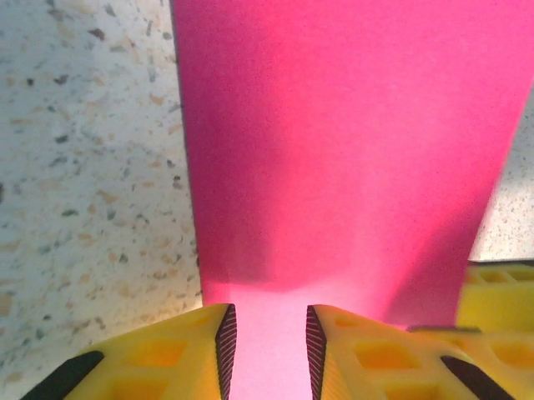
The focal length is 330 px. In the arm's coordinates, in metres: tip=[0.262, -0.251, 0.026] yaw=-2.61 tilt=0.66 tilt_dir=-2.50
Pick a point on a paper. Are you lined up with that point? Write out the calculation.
Paper: pixel (334, 150)
Going straight down, the gripper lands at: (245, 294)
Offset right in the image ≈ 0.028 m
Offset up in the image ≈ 0.044 m
Image right, in the arm's axes = (cos(yaw), sin(yaw)) = (cos(-2.61), sin(-2.61)) = (-0.862, -0.507)
Image up, in the arm's axes = (-sin(yaw), cos(yaw)) = (0.507, -0.862)
Move = offset right × image right + offset up × image up = 0.028 × (-0.862, -0.507) + 0.044 × (0.507, -0.862) = (-0.002, -0.052) m
Goal = tip + move = (0.262, -0.251) + (-0.002, -0.052) = (0.260, -0.303) m
Length of the move = √((-0.002)² + (-0.052)²) = 0.052 m
Lined up (within 0.02 m)? 0.052 ≥ 0.02, so no
